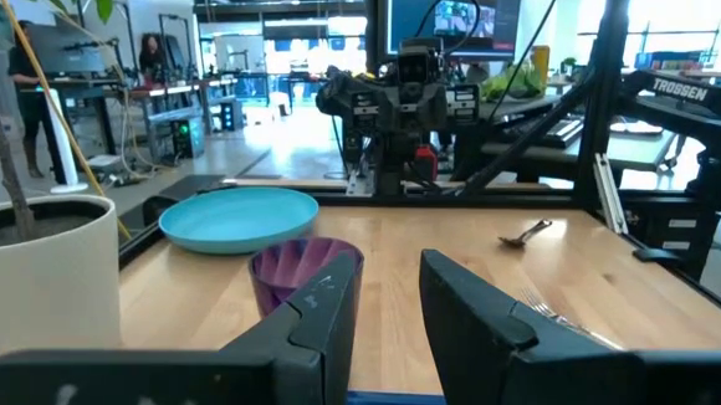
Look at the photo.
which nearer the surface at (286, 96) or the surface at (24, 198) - The surface at (24, 198)
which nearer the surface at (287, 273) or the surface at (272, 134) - The surface at (287, 273)
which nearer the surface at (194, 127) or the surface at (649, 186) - The surface at (649, 186)
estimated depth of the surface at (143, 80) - 4.48 m
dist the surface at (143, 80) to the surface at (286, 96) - 1.69 m
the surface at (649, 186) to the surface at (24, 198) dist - 0.98 m
